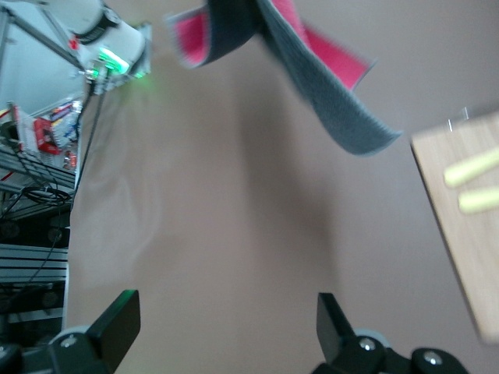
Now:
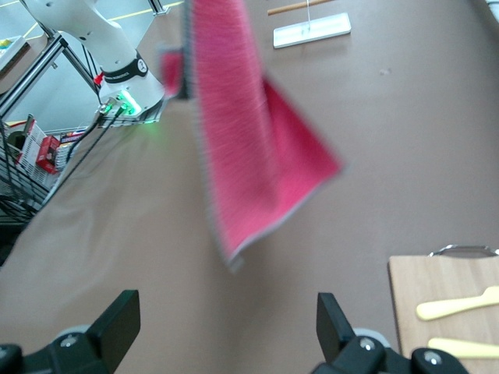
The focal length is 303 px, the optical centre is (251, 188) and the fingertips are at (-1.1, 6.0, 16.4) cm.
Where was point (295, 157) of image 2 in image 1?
[327, 67]
